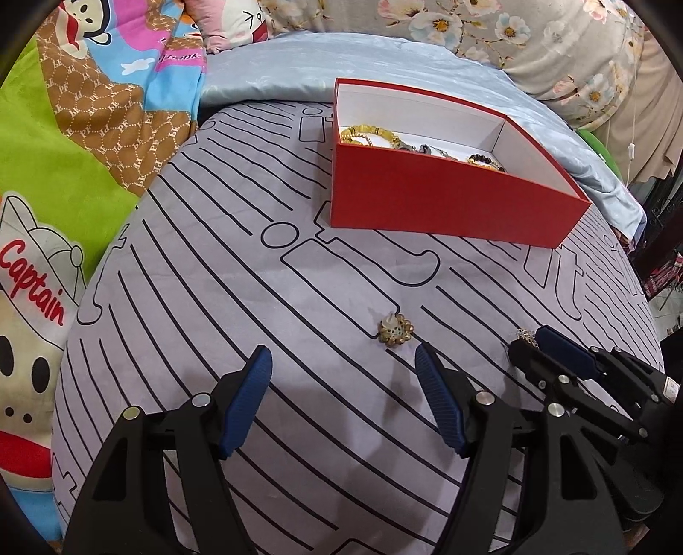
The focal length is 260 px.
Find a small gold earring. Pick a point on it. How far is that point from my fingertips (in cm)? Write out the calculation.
Where the fingertips would meet: at (341, 345), depth: about 13.1 cm
Small gold earring: at (394, 333), depth: about 14.2 cm
Forward = object depth - fingertip depth = 14.2 - 13.1 = 1.1 cm
Right of the fingertips: about 3.0 cm
Down from the fingertips: about -0.4 cm
Total distance = sqrt(forward^2 + right^2 + down^2) = sqrt(1.1^2 + 3.0^2 + (-0.4)^2) = 3.2 cm
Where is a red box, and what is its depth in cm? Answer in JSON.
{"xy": [448, 205], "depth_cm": 16.3}
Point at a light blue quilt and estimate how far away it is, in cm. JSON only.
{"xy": [298, 68], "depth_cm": 33.3}
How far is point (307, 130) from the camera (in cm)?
26.6
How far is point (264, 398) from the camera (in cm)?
11.7
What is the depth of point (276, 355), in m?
0.130
